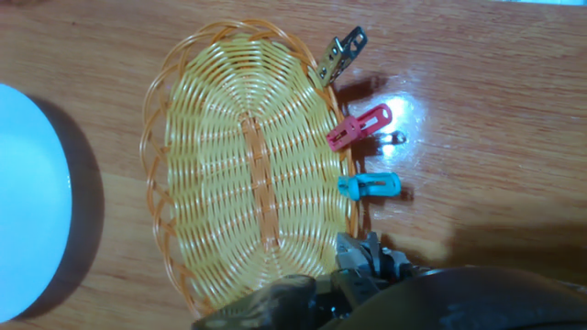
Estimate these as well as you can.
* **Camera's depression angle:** 73 degrees
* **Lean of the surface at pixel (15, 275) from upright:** 62 degrees
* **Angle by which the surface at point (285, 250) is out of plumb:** 87 degrees
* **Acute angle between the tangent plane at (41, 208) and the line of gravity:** 88 degrees
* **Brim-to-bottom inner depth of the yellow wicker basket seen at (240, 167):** 0.030 m
